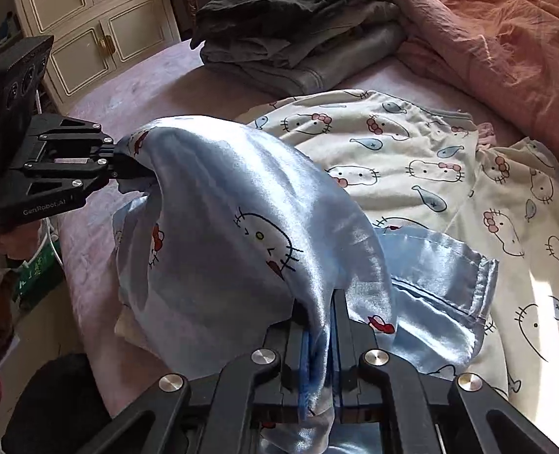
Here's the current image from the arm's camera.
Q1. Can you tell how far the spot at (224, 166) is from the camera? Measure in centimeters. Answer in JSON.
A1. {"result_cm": 11.6}

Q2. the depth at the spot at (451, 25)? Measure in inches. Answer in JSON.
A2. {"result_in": 12.4}

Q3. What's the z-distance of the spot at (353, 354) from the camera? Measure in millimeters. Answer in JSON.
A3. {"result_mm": 79}

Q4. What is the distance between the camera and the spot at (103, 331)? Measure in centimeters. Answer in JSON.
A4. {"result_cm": 22.2}

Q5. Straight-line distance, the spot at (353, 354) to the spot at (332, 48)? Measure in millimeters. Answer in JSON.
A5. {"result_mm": 421}

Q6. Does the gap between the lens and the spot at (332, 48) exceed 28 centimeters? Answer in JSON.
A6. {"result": true}

